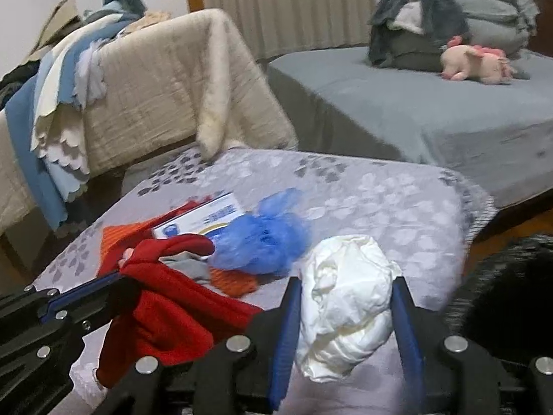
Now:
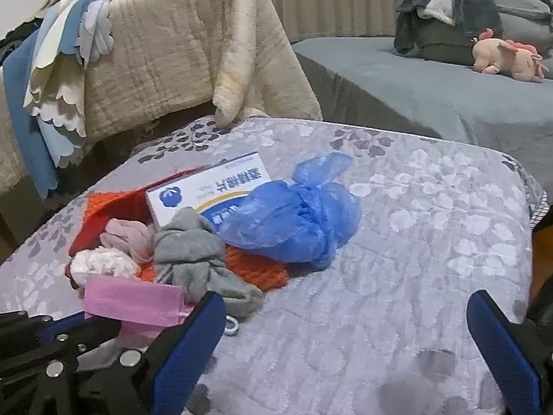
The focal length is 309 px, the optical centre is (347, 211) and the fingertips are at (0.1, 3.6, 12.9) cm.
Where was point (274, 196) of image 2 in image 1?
[243, 228]
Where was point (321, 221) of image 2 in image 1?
[278, 243]
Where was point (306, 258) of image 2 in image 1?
[268, 270]
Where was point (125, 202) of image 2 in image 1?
[137, 235]
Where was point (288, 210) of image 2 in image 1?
[253, 238]
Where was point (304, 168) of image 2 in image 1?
[267, 202]
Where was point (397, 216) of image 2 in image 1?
[342, 232]
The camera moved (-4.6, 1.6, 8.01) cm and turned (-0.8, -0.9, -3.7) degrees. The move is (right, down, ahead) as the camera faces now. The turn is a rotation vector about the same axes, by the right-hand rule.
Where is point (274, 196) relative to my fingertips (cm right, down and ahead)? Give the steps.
Match in image 1: (243, 228)
Lens distortion: too large to triangulate
Depth: about 21.4 cm
Right of the camera = (x - centre x) * depth / focal length = (274 - 347) * 21.4 / 309 = -5.1 cm
Down from the camera = (y - centre y) * depth / focal length = (196 - 211) * 21.4 / 309 = -1.0 cm
From the fingertips = (right, down, depth) - fingertips = (-5.1, -1.0, 21.4) - (0.1, 3.6, 12.9) = (-5.2, -4.6, 8.5) cm
Would the fingertips close on that exact spot? no
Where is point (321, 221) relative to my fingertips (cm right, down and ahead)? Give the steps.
Match in image 1: (278, 243)
Lens distortion: small
With the camera's turn undone = (278, 243) rotated by (0.8, 0.9, 3.7) degrees = (281, 234)
Shift in x = 281 - 321 = -40 px
Pixels from centre = 281 - 347 = -66 px
Depth = (focal length * move right - pixels from centre * move ahead) / shift = (309 * (-4.6) - (-66) * 8.01) / (-40) = (-1421.4 - (-528.66)) / (-40) = -892.74 / (-40) = 22.3 cm
Right of the camera = (x - centre x) * depth / focal length = (321 - 347) * 22.3 / 309 = -1.9 cm
Down from the camera = (y - centre y) * depth / focal length = (221 - 211) * 22.3 / 309 = 0.7 cm
From the fingertips = (right, down, depth) - fingertips = (-1.9, 0.7, 22.3) - (0.1, 3.6, 12.9) = (-2.0, -2.9, 9.4) cm
Would the fingertips close on that exact spot? no
